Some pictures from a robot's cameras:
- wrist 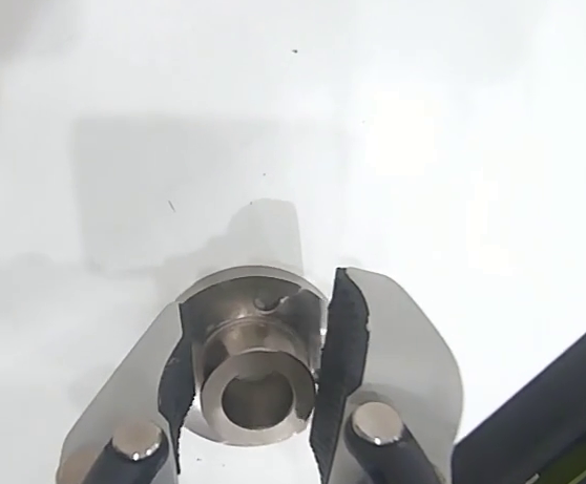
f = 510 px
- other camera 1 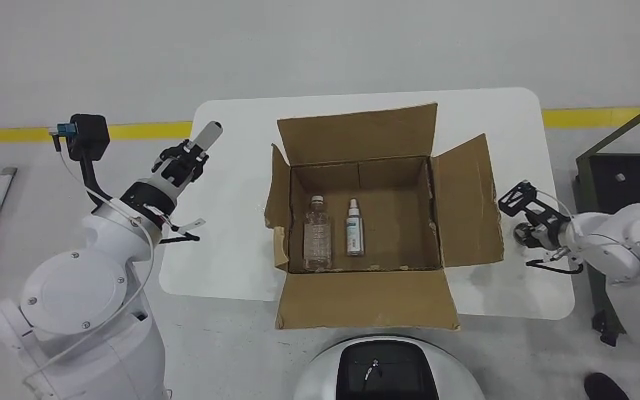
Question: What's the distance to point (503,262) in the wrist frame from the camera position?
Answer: The camera is 0.154m from point (503,262) in the wrist frame.

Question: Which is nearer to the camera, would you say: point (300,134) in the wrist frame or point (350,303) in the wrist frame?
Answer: Going with point (350,303) in the wrist frame.

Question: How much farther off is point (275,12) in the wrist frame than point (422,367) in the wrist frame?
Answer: Around 0.032m, I think.

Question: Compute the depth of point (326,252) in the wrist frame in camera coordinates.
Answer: About 0.145m from the camera.

